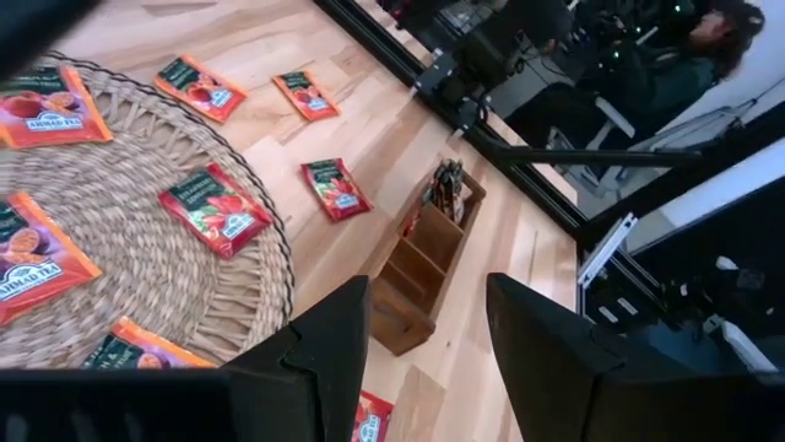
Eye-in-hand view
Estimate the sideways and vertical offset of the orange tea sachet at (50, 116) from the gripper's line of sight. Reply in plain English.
In the plane at right angles to the fingers, the tool must move to align with the orange tea sachet at (50, 116) by 10.7 inches to the left and 1.2 inches up.
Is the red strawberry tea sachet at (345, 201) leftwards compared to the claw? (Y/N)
Y
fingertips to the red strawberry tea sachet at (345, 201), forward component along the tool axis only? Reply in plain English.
Along the tool axis, the red strawberry tea sachet at (345, 201) sits beyond the tool tip by 13.0 inches.
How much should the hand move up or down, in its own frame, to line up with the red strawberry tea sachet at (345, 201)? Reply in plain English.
The gripper's vertical error to the red strawberry tea sachet at (345, 201), expressed in its own frame, is 2.9 inches down.
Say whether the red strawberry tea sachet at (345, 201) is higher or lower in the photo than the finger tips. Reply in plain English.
In the photo, the red strawberry tea sachet at (345, 201) appears higher than the finger tips.
